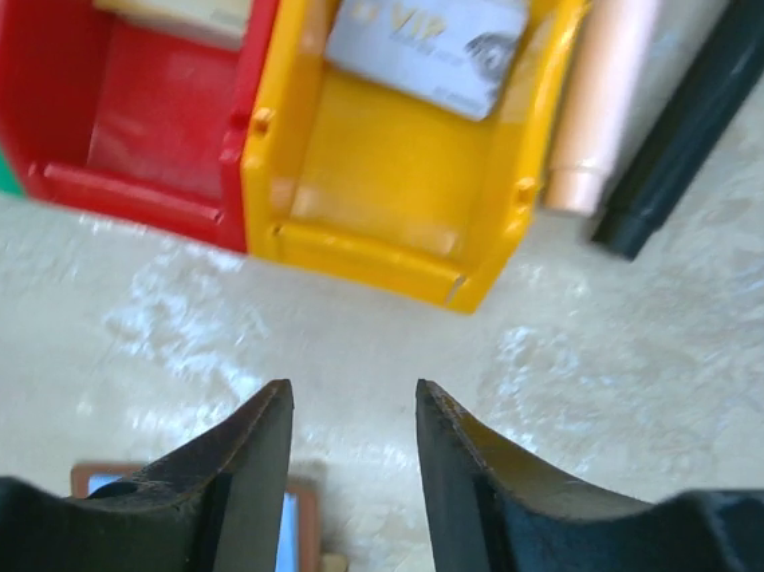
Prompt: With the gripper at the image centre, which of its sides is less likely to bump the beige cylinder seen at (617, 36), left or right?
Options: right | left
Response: left

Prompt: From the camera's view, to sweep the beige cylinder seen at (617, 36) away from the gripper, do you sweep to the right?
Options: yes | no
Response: yes

